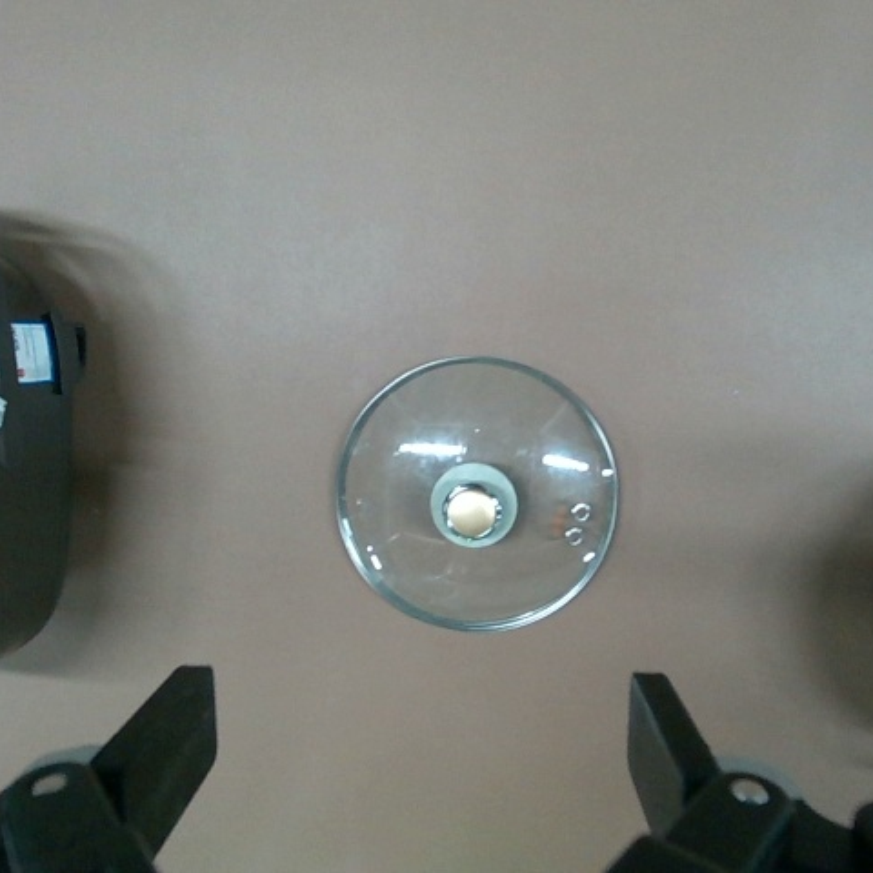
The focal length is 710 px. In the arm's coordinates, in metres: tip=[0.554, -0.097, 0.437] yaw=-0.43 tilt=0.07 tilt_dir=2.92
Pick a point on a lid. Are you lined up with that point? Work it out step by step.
Lid: at (475, 481)
Going straight down, the gripper lands at: (491, 469)
Gap right in the picture ≈ -0.013 m
Gap up in the picture ≈ -0.008 m
Picture right, in the arm's axes = (cos(yaw), sin(yaw)) = (cos(-0.43), sin(-0.43)) = (0.909, -0.417)
Picture up, in the arm's axes = (-sin(yaw), cos(yaw)) = (0.417, 0.909)
Move = gap right * picture right + gap up * picture up = -0.013 * (0.909, -0.417) + (-0.008) * (0.417, 0.909) = (-0.015, -0.002) m
Target = tip + move = (0.554, -0.097) + (-0.015, -0.002) = (0.539, -0.099) m
Distance to move = sqrt((-0.015)^2 + (-0.002)^2) = 0.015 m
Lined up (within 0.02 m)? 0.015 < 0.02, so yes
